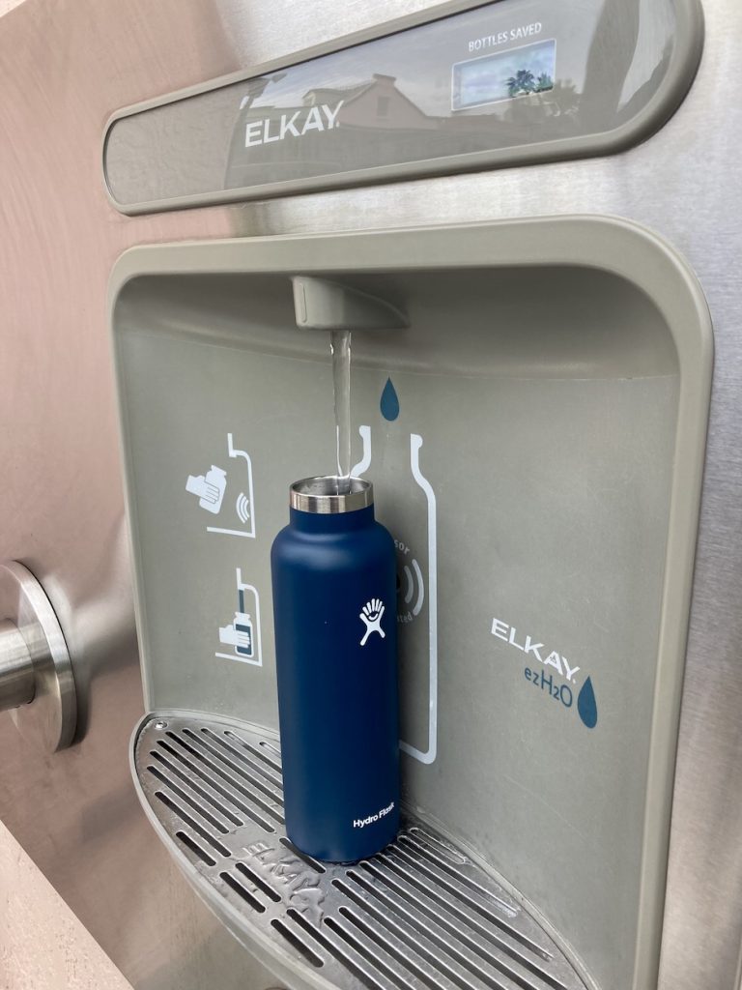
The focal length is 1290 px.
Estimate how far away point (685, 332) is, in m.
0.618
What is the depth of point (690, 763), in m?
0.652
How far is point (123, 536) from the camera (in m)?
0.991
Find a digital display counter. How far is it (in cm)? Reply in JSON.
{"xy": [503, 75], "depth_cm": 65.3}
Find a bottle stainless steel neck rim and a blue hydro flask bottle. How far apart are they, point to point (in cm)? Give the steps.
Bottle stainless steel neck rim: pixel (329, 495), depth ≈ 80.1 cm
Blue hydro flask bottle: pixel (336, 670), depth ≈ 81.3 cm
Difference in the image plane ≈ 11.1 cm
Depth difference = 81.3 - 80.1 = 1.2 cm
Straight-line distance = √(difference in the image plane² + depth difference²) = √(11.1² + 1.2²) = 11.2 cm
